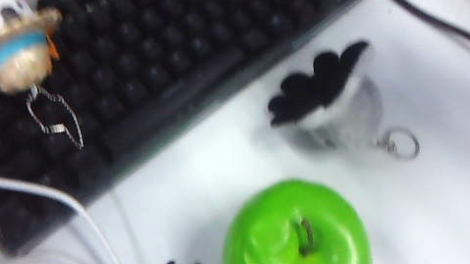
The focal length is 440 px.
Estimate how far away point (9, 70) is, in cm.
25.0
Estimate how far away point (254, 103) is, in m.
0.341
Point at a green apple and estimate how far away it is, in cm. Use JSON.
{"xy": [296, 247], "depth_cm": 22.5}
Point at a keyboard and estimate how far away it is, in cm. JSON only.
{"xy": [163, 33], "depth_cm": 31.4}
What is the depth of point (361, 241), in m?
0.227
